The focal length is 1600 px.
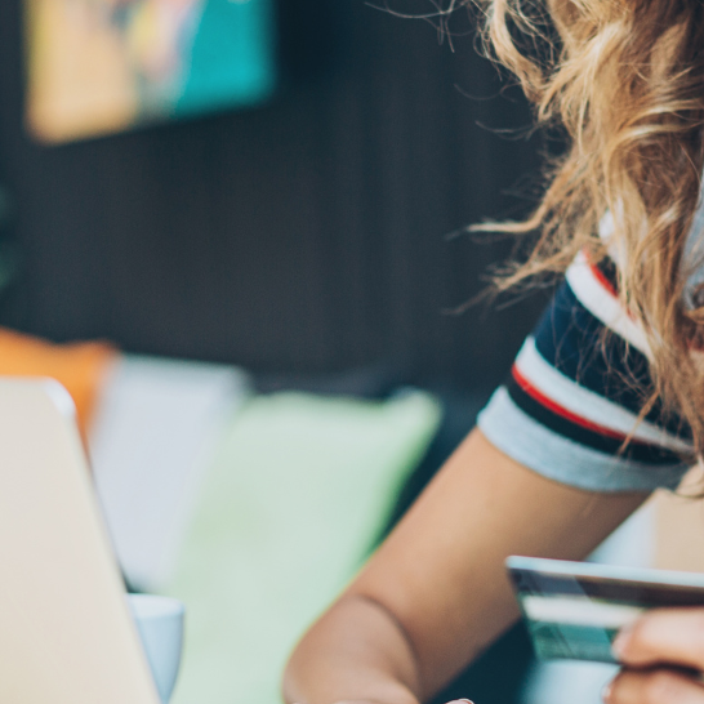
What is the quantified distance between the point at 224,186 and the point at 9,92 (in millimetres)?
1500

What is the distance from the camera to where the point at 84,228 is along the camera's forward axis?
13.1 ft

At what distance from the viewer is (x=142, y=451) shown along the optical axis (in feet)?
10.00

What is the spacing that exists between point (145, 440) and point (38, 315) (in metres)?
1.35

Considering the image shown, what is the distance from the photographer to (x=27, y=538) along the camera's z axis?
57 centimetres

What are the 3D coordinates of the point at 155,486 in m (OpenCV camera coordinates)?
(-0.36, 0.25, 2.95)

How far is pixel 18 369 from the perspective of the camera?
355 cm

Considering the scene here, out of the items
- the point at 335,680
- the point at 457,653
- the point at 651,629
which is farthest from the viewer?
the point at 457,653

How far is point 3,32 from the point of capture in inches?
177

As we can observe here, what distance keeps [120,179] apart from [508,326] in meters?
1.67

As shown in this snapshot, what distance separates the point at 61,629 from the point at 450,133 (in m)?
1.89

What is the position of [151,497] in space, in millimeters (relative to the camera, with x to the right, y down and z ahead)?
(-368, 267, 2948)

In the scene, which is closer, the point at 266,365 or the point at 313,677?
the point at 313,677

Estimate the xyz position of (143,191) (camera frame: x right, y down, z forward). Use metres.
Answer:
(-0.47, -0.36, 3.59)

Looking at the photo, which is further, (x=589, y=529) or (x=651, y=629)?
(x=589, y=529)

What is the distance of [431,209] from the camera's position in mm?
2483

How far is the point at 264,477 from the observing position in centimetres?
228

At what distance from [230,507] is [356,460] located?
0.26m

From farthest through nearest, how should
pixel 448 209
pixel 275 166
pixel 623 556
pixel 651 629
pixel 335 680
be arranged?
pixel 275 166, pixel 448 209, pixel 623 556, pixel 335 680, pixel 651 629

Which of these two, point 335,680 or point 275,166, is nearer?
point 335,680

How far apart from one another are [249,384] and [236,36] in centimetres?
62

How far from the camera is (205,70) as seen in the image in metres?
2.97

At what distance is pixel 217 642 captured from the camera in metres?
2.13
